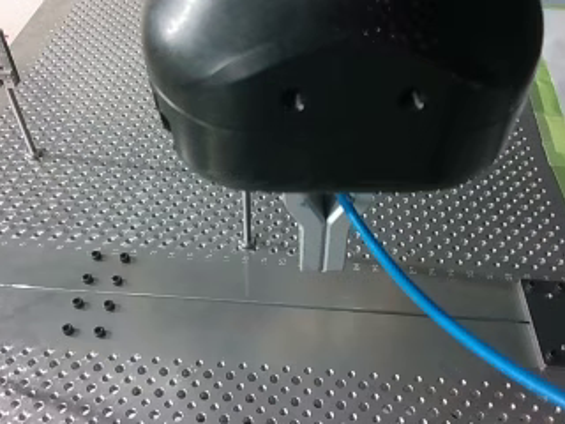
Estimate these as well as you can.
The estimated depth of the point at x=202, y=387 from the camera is 47.6 cm.
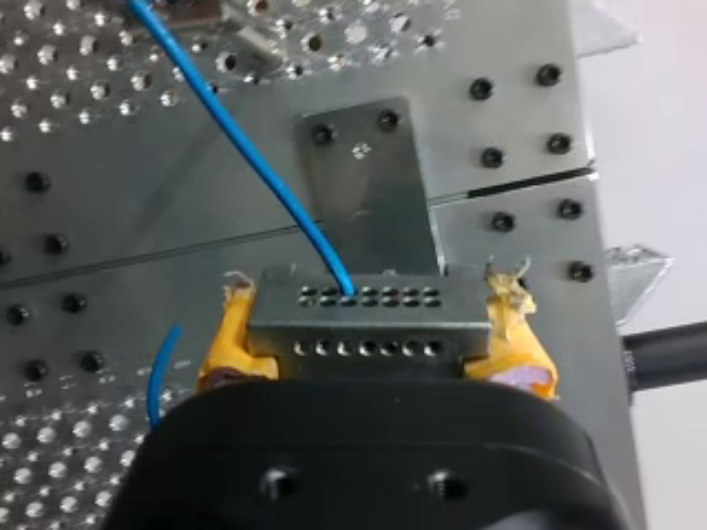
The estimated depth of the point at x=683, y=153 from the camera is 34.2 cm.
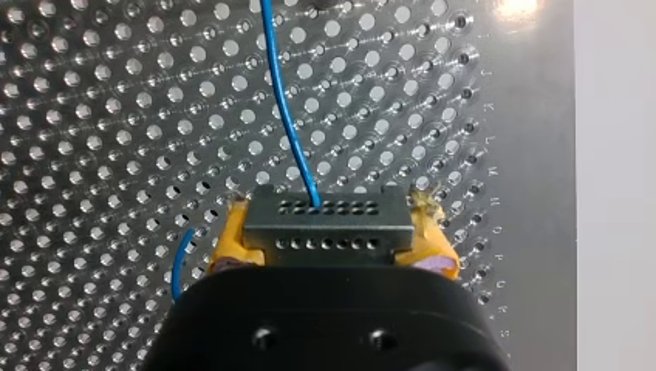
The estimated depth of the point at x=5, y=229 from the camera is 34.4 cm.
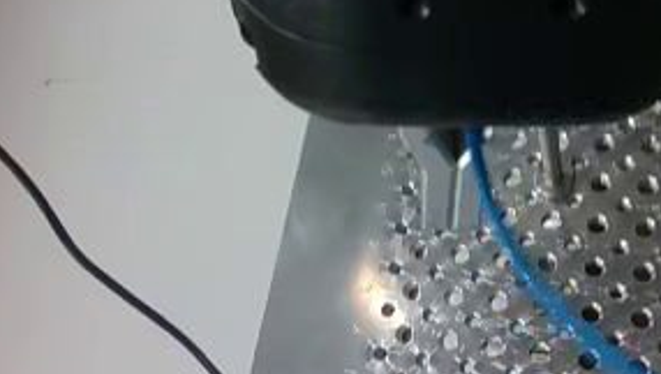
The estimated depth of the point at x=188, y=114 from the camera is 41.9 cm.
